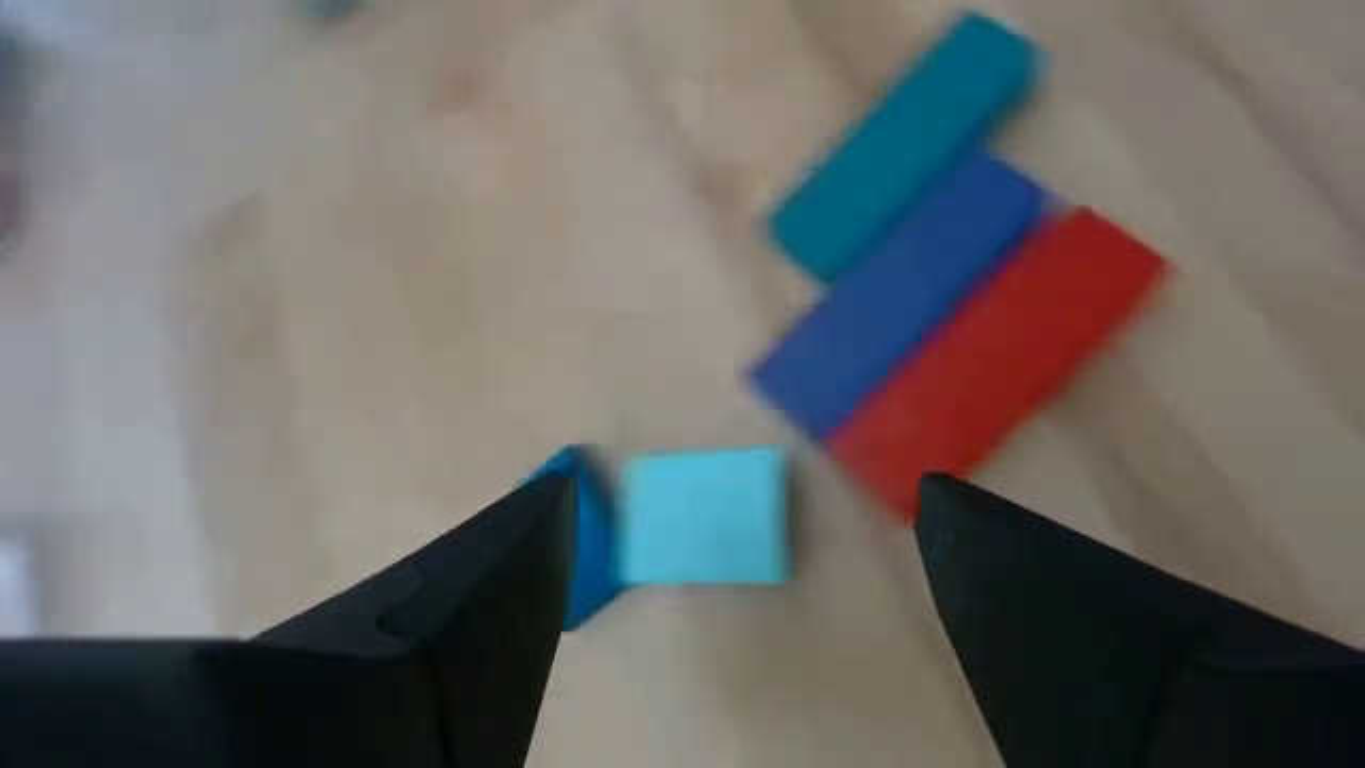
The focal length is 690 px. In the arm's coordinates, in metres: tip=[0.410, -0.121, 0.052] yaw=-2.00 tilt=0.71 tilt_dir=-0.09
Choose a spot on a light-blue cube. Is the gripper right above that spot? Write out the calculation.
Light-blue cube: pixel (702, 513)
Where the gripper would land: (786, 536)
Offset right in the image ≈ -0.017 m
Offset up in the image ≈ 0.006 m
Image right, in the arm's axes = (cos(yaw), sin(yaw)) = (cos(-2.00), sin(-2.00)) = (-0.416, -0.909)
Image up, in the arm's axes = (-sin(yaw), cos(yaw)) = (0.909, -0.416)
Move = offset right × image right + offset up × image up = -0.017 × (-0.416, -0.909) + 0.006 × (0.909, -0.416) = (0.013, 0.013) m
New position = tip + move = (0.410, -0.121) + (0.013, 0.013) = (0.423, -0.108) m
Length of the move = √(0.013² + 0.013²) = 0.018 m
Lined up (within 0.02 m)? 0.018 < 0.02, so yes
